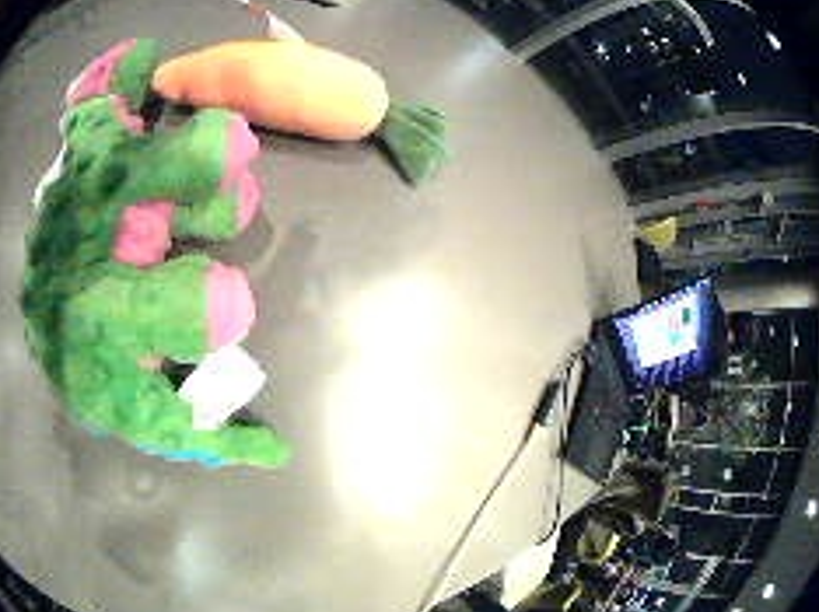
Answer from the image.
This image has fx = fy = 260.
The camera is seventeen centimetres above the table.
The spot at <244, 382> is three centimetres above the table.
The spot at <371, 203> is zero centimetres above the table.
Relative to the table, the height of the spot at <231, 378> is three centimetres.
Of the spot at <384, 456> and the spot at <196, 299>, the spot at <196, 299> is higher.
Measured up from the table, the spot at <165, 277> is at seven centimetres.
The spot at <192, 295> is seven centimetres above the table.
